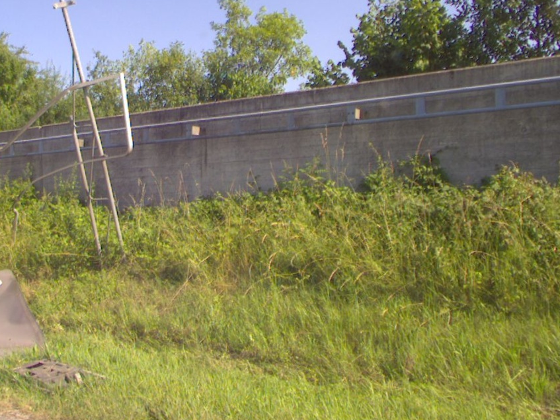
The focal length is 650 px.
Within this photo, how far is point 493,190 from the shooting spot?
23.8 ft

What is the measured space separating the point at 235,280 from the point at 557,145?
3.74m

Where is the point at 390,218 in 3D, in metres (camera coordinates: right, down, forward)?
(1.16, 0.09, 7.54)

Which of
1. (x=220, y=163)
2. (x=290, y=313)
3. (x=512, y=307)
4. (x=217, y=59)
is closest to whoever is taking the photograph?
(x=512, y=307)

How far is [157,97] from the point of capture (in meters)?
12.1

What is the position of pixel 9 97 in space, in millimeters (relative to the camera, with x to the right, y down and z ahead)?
(-6909, -2801, 15691)

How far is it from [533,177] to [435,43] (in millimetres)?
2674

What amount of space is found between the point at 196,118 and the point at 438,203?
396 centimetres

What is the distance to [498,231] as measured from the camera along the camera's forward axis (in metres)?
7.02

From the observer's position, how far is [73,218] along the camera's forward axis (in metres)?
9.87

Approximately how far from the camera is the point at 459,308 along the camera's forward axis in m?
6.68

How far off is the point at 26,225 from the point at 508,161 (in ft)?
22.6

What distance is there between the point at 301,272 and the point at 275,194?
5.11ft

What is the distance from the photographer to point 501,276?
265 inches

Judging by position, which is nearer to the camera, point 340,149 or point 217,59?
point 340,149

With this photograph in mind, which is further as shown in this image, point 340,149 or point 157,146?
point 157,146

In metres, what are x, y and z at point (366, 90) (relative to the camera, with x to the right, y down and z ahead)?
(1.05, -1.45, 8.64)

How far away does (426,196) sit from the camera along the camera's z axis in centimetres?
812

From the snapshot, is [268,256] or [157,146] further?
[157,146]

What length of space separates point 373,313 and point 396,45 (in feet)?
13.3

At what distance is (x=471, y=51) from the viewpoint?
9821 mm

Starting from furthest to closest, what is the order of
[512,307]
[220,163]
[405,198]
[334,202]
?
[220,163]
[334,202]
[405,198]
[512,307]

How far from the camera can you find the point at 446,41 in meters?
10.1
